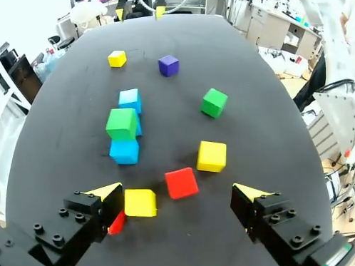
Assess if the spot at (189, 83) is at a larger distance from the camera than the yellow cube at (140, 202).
Yes.
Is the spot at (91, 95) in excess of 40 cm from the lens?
No.
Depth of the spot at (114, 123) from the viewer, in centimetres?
Somewhere near 16.4 cm.
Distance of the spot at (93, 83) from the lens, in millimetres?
It's about 291 mm away.
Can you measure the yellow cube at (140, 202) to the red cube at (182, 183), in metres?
The distance is about 0.051 m.
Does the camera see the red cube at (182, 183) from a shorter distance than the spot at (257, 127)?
Yes.
